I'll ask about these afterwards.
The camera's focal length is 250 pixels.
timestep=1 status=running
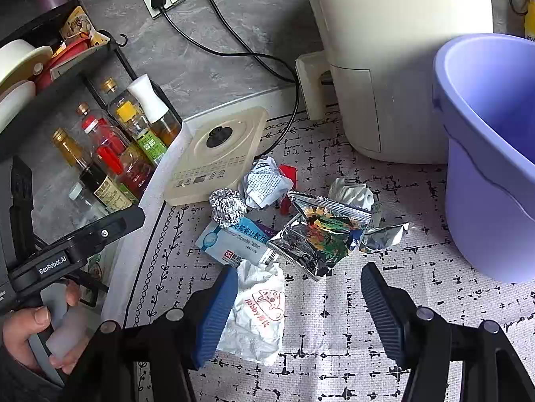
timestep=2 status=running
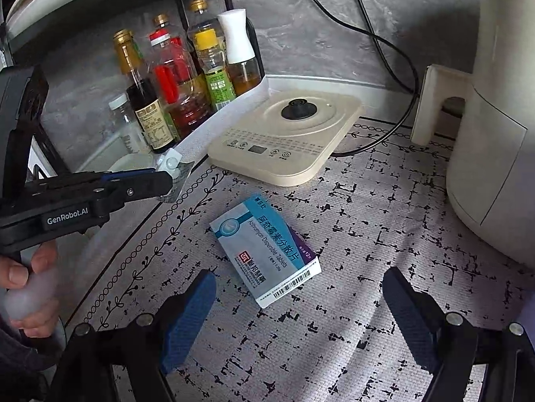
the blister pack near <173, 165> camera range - 18.4 centimetres
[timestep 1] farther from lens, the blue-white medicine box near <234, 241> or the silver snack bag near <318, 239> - The blue-white medicine box
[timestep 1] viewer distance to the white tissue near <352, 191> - 26.5 centimetres
